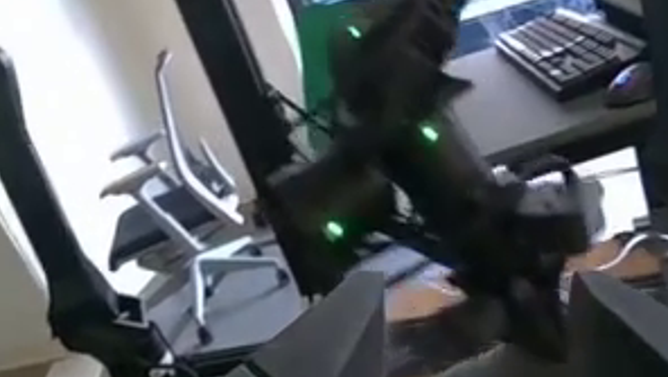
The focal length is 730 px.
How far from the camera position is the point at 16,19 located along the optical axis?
10.147 ft

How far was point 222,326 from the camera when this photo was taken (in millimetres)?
2871

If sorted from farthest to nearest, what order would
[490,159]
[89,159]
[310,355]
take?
[89,159] > [490,159] > [310,355]

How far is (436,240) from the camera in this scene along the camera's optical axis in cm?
48.4

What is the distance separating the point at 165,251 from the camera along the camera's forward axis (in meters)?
3.041

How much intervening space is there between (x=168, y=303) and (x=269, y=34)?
1401mm

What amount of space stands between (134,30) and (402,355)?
3.088m

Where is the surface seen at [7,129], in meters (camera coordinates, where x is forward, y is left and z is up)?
(0.703, 0.294, 0.054)

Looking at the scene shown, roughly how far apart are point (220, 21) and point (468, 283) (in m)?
0.288

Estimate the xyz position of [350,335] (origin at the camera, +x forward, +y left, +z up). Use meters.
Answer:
(0.081, -0.002, -0.016)

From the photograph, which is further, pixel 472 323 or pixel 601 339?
pixel 472 323

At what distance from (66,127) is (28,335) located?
2.856 ft

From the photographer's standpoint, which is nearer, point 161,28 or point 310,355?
point 310,355

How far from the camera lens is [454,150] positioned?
0.469 m

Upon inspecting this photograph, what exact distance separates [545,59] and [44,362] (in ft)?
8.960

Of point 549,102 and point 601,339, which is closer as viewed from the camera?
point 601,339

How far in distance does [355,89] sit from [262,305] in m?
2.511

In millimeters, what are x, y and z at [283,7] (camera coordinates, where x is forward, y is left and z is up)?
(3753, 245, 918)

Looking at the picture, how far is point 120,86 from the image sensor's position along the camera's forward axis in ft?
11.472

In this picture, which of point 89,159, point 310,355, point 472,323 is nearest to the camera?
point 310,355

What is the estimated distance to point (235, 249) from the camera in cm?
324.7

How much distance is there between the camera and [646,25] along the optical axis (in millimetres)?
524

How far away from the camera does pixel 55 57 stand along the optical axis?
3219mm
